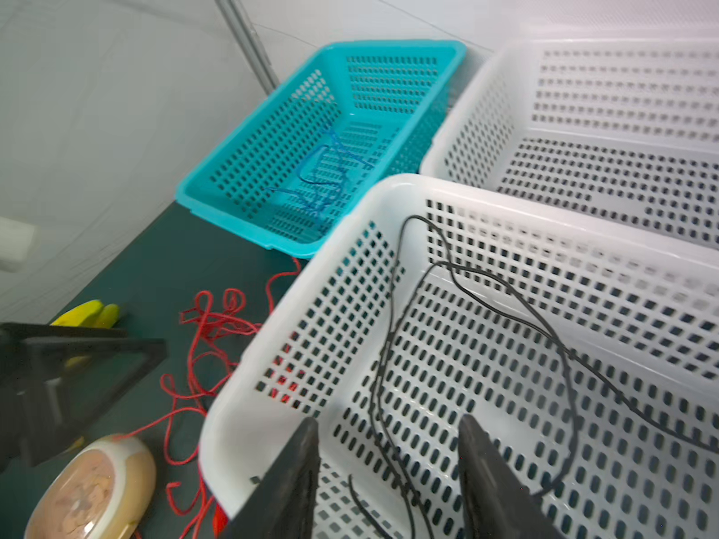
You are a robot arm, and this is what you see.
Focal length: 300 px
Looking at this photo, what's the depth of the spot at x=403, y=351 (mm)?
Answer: About 302 millimetres
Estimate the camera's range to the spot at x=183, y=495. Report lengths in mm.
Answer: About 314 millimetres
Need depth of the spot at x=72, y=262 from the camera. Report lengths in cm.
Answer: About 55.5 centimetres
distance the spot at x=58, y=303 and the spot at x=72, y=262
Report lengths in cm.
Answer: About 6.8 centimetres
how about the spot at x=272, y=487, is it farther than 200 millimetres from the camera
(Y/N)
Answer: N
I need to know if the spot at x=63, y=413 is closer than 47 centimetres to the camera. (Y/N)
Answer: Y
